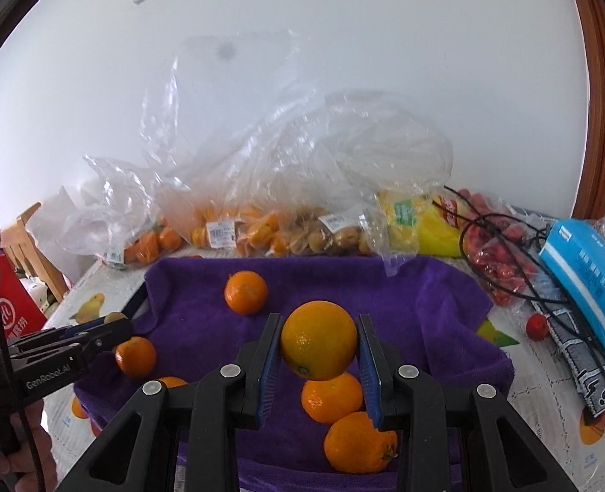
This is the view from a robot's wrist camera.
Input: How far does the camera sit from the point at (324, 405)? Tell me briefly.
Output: Approximately 6 in.
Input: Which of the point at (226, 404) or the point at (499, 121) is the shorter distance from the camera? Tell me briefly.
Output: The point at (226, 404), it seems.
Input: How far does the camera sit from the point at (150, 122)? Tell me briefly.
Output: 7 in from the camera.
